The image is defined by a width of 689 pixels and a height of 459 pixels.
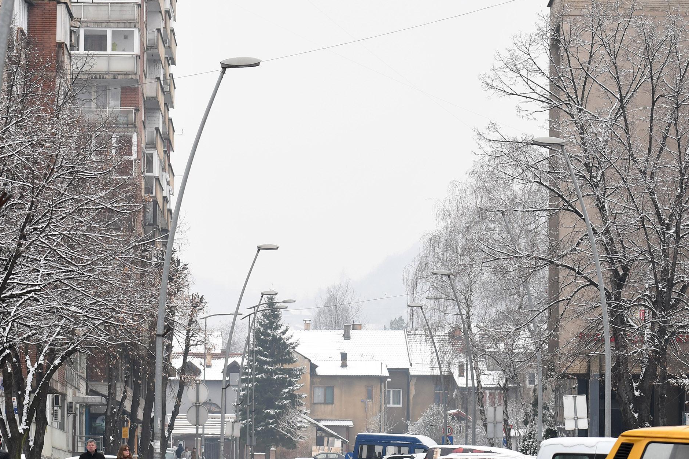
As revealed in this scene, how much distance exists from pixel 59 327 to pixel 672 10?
105 ft

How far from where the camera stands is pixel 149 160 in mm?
76411

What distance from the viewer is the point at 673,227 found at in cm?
4179

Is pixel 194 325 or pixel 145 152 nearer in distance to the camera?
pixel 194 325

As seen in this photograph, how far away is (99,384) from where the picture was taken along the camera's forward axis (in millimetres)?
76650

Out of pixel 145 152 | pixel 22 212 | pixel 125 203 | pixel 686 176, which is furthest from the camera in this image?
pixel 145 152

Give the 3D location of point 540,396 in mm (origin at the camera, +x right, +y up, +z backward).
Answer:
(6651, -5665, -49515)

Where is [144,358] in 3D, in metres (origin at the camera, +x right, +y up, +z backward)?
(-6.96, -4.51, -50.53)

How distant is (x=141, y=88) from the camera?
71597mm

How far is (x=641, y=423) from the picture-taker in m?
41.1

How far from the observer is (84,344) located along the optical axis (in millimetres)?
36986

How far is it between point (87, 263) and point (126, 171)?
86.3 feet

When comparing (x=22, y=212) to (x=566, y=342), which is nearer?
(x=22, y=212)

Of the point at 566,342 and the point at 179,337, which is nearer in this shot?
the point at 566,342

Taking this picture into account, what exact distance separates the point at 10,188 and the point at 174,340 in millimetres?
44403

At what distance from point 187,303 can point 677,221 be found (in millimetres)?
24883

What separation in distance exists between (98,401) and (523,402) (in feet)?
77.8

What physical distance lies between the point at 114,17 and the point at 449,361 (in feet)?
76.1

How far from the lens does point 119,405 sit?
6092cm

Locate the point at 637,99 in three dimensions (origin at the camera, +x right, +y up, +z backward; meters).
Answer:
(10.67, 4.72, -53.70)

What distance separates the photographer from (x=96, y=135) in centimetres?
3382

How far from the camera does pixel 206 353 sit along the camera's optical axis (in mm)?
71841

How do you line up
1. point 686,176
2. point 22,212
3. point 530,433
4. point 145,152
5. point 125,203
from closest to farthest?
point 22,212 → point 125,203 → point 686,176 → point 530,433 → point 145,152
